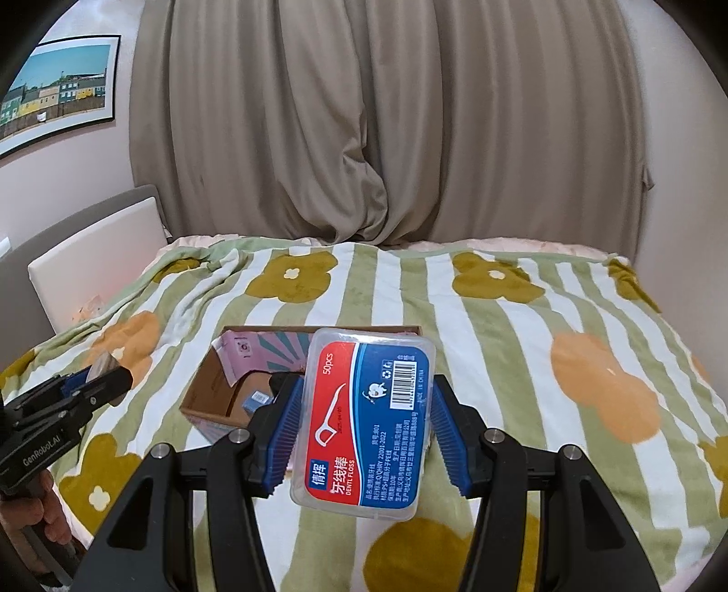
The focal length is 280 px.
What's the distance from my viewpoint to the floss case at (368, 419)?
Approximately 9.4 centimeters.
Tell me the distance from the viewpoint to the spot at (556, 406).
It's about 34.0 centimeters away.
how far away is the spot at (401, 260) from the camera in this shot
Depth: 81.1 centimeters.
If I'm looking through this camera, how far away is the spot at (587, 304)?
The camera is 51.1 centimeters from the spot at (587, 304).
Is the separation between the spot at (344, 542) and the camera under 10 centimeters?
No
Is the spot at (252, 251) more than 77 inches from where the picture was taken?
No
